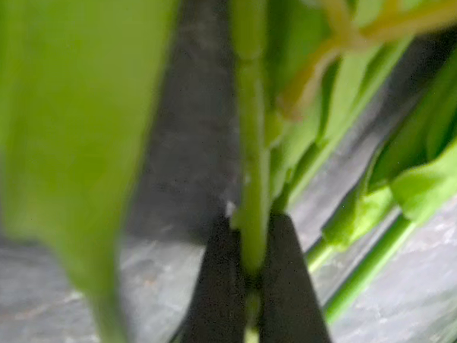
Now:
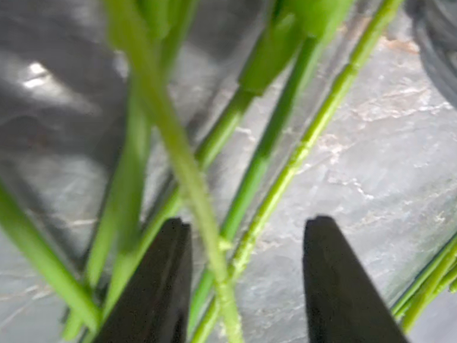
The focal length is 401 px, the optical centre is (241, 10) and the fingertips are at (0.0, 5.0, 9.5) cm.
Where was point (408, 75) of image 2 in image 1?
[442, 214]
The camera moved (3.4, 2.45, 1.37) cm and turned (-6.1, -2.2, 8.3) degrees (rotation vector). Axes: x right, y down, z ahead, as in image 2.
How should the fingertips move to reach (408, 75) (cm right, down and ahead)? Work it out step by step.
Match in image 1: (442, 214)
Lens distortion: small
With the camera's turn undone = (442, 214) rotated by (6.1, 2.2, -8.3) degrees = (476, 136)
Disparity in x = 476 - 408 = 68 px
Pixels from centre = 476 - 241 = 235 px
Depth = (focal length · move right - pixels from centre · move ahead) / disparity = (401 · 3.4 - 235 · 1.37) / 68 = (1363.4 - 321.95) / 68 = 1041.45 / 68 = 15.3 cm
Right of the camera ≈ 6.4 cm
Down from the camera ≈ 2.3 cm
From the fingertips = (right, down, depth) - fingertips = (6.4, 2.3, 15.3) - (0.0, 5.0, 9.5) = (6.4, -2.7, 5.8) cm
Between the fingers? no
